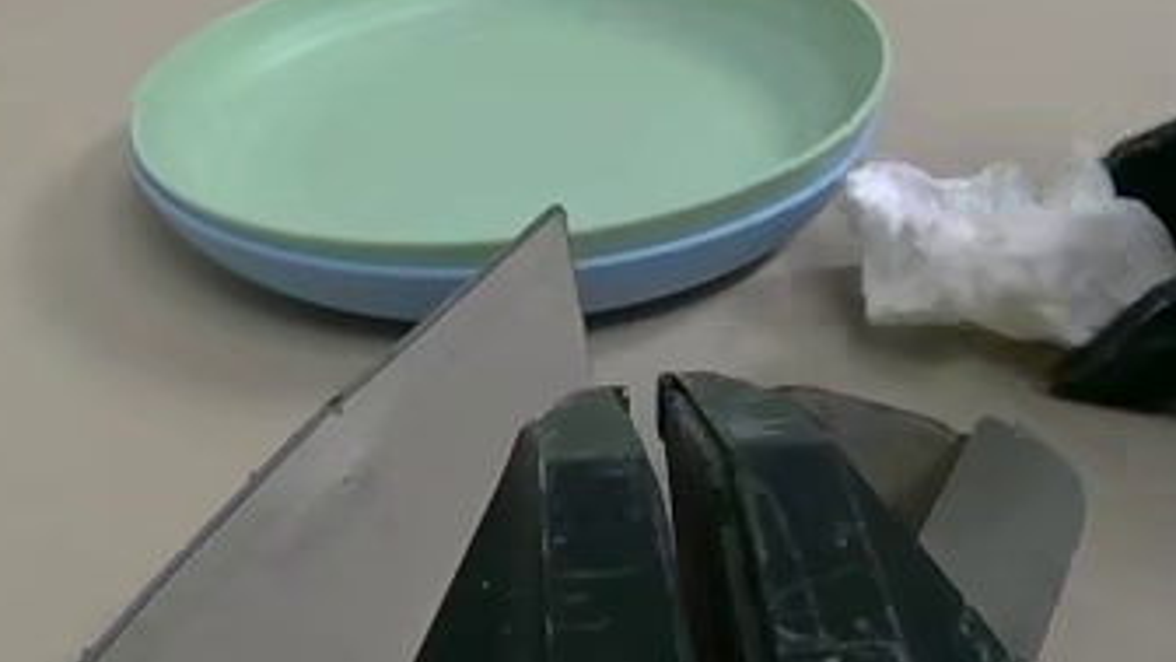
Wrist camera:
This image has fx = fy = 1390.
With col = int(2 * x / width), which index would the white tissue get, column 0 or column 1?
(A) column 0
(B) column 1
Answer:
B
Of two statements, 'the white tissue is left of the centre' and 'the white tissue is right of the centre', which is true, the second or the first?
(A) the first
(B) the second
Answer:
B
